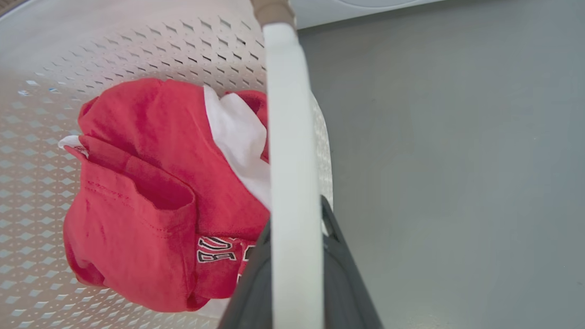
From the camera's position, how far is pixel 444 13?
8.00 inches

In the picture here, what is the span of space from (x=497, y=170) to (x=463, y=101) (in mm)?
55

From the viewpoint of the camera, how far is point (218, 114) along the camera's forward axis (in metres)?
0.174

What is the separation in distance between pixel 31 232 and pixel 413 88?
1.133ft

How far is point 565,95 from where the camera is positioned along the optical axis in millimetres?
167

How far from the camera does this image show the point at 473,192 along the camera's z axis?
0.181 metres

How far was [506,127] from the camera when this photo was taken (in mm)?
177

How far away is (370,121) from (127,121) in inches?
7.29

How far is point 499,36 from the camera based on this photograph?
0.186 m

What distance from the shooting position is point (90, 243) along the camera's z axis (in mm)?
185

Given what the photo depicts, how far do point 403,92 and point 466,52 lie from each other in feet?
0.167

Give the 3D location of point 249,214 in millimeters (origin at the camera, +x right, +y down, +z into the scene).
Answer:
(-29, 33, 172)

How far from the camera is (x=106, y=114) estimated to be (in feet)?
0.642

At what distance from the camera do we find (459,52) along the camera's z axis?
7.70 inches

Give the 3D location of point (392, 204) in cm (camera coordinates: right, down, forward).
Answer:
(7.9, 3.2, 20.3)

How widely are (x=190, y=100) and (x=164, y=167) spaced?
0.165ft

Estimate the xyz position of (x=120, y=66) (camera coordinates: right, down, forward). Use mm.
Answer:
(-128, -73, 198)

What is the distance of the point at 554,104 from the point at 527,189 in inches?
2.35
